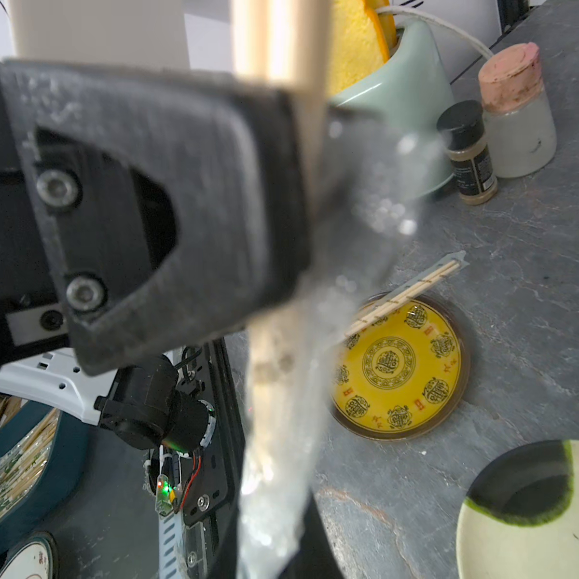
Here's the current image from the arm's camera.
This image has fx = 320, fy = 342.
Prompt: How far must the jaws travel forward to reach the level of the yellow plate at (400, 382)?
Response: It's 7.3 in.

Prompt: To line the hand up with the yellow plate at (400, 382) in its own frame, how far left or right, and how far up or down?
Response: Go 4.9 in right and 5.2 in down.

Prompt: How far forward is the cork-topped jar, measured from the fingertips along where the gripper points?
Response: Something like 11.8 in.

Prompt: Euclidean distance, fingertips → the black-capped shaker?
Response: Approximately 14.2 in.

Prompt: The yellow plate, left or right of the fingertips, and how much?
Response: I'd say 4.9 in right.

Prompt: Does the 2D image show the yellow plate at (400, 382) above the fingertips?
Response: Yes.

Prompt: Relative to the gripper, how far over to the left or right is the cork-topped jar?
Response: Around 9.5 in right.

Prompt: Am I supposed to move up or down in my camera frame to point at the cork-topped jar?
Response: Direction: up.

